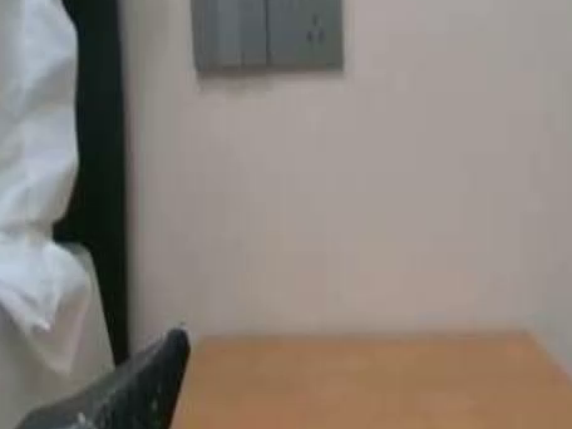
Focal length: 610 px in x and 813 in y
Input: I'd like the distance from the camera to the spot at (100, 38).
a: 2854mm
b: 719mm
c: 1433mm
Output: b
Input: Say how far the spot at (69, 144) is from the spot at (448, 83).
a: 401mm
b: 283mm
Output: a
Input: Which of these two is further from the camera: the spot at (237, 4), the spot at (69, 144)?
a: the spot at (237, 4)
b: the spot at (69, 144)
Output: a
